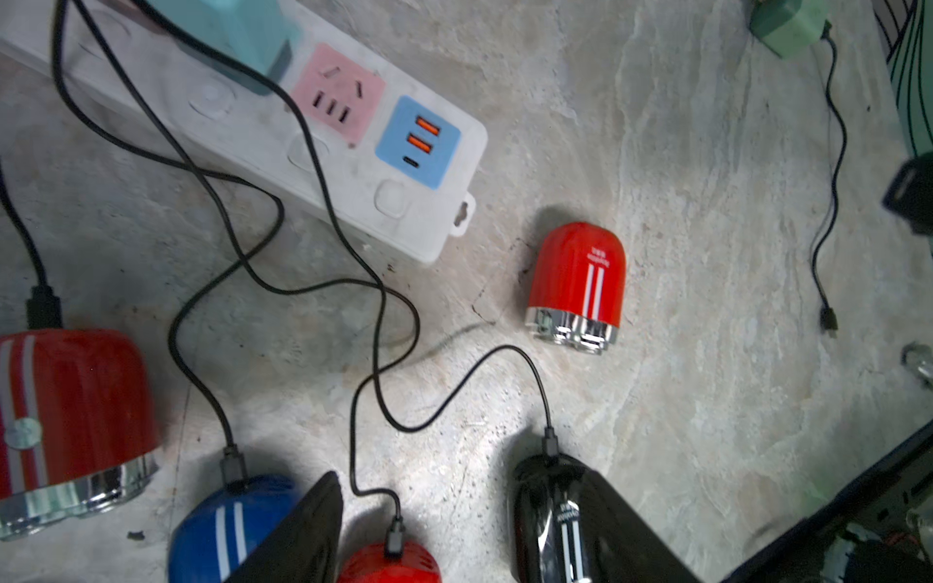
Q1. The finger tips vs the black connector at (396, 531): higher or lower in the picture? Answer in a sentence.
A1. The finger tips are higher in the picture.

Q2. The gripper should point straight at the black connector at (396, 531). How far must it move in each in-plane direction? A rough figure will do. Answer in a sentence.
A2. You'd go 0.03 m to the left and 0.08 m down.

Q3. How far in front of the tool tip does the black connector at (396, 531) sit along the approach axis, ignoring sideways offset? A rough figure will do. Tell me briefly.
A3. Around 0.03 m to go.

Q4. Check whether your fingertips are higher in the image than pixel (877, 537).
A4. Yes.

